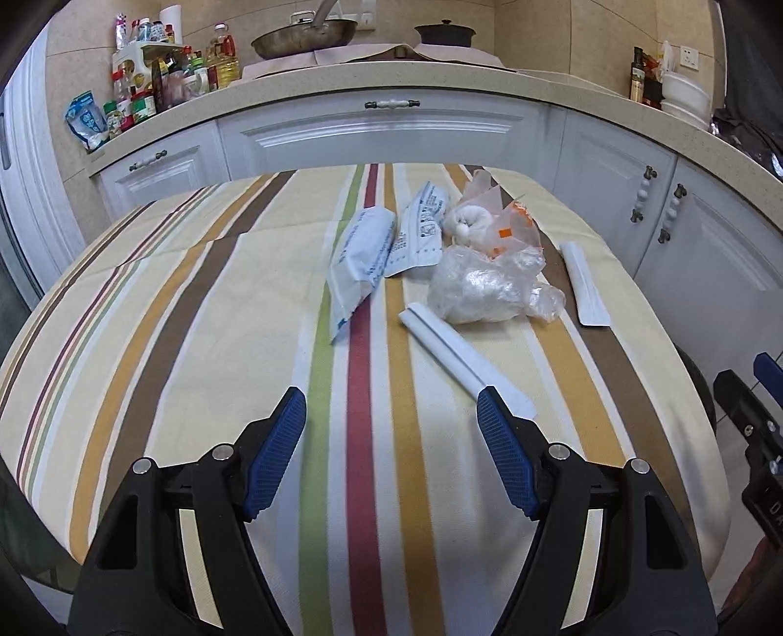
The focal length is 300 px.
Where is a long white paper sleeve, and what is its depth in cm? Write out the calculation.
Location: (459, 360)
Endpoints: (454, 379), (479, 353)
Span in the image = sqrt((479 - 454)^2 + (379 - 353)^2) = 36 px
Real span: about 1.8 cm
Distance = focal length * real span / span in the image = 300 * 1.8 / 36 = 15.0 cm
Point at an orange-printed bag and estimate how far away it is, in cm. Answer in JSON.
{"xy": [514, 227], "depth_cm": 19.0}
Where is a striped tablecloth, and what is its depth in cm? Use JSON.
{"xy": [195, 318], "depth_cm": 18.1}
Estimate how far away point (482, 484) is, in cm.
10.7
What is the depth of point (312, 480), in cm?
11.0
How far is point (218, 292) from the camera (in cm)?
20.1
